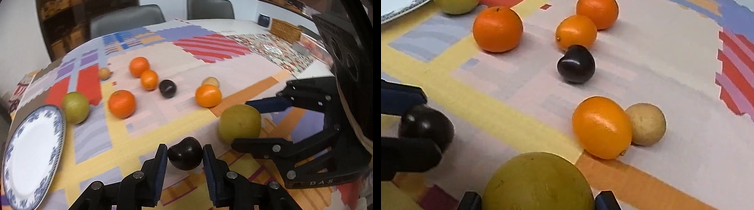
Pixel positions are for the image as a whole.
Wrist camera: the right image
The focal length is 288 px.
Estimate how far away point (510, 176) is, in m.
0.11
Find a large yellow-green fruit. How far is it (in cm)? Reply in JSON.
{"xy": [538, 208], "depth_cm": 9.8}
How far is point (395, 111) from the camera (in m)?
0.14
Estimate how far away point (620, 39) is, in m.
0.25
